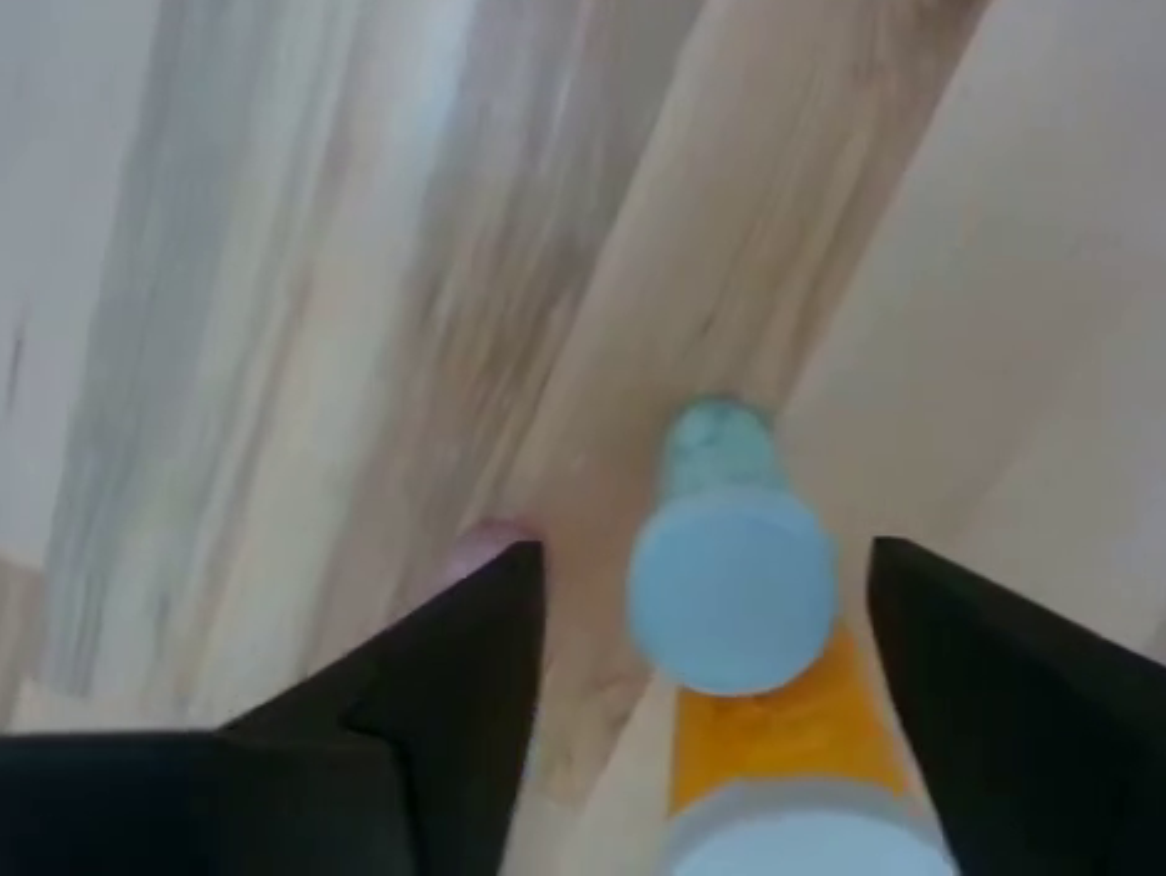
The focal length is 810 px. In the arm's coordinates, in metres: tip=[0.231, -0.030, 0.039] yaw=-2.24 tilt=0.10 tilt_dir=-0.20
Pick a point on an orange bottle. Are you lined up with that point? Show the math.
Orange bottle: at (762, 725)
Spot straight below the gripper: (707, 577)
Error right in the image ≈ 0.008 m
Error up in the image ≈ -0.025 m
Image right, in the arm's axes = (cos(yaw), sin(yaw)) = (cos(-2.24), sin(-2.24)) = (-0.620, -0.784)
Image up, in the arm's axes = (-sin(yaw), cos(yaw)) = (0.784, -0.620)
Move = error right × image right + error up × image up = 0.008 × (-0.620, -0.784) + (-0.025) × (0.784, -0.620) = (-0.025, 0.009) m
New position = tip + move = (0.231, -0.030) + (-0.025, 0.009) = (0.206, -0.021) m
Distance to move = √((-0.025)² + 0.009²) = 0.027 m
Lined up (within 0.02 m)? 0.027 ≥ 0.02, so no
